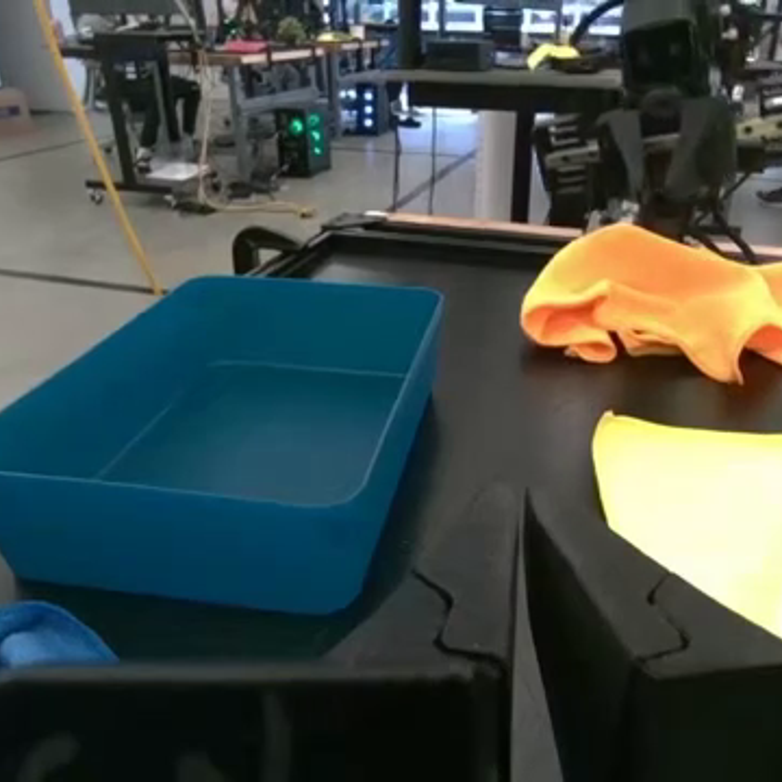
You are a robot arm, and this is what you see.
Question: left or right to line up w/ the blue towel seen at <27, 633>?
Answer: left

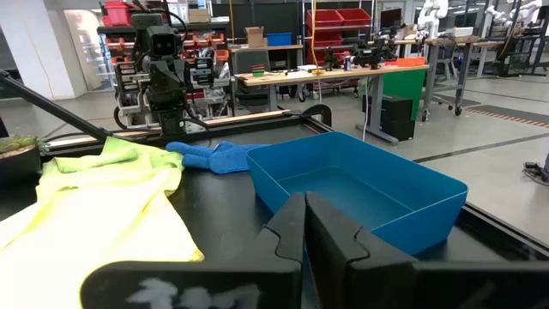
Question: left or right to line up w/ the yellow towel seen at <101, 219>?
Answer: left

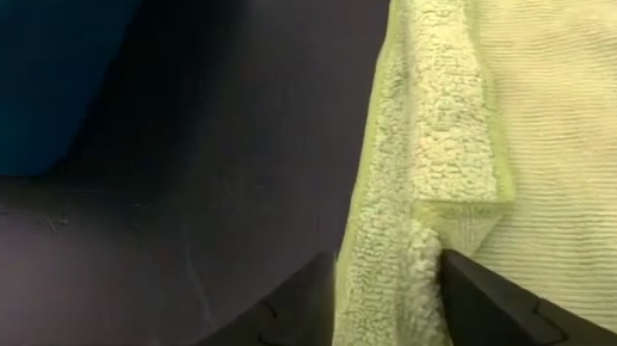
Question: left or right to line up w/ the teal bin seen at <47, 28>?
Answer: left

